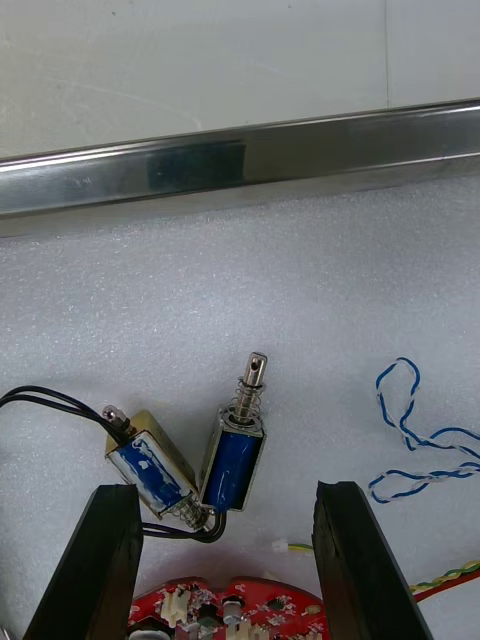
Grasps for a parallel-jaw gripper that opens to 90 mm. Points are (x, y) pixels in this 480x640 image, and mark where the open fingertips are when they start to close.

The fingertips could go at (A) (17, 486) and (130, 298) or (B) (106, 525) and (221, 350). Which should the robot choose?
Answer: B

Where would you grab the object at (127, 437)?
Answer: [[85, 470], [285, 476]]

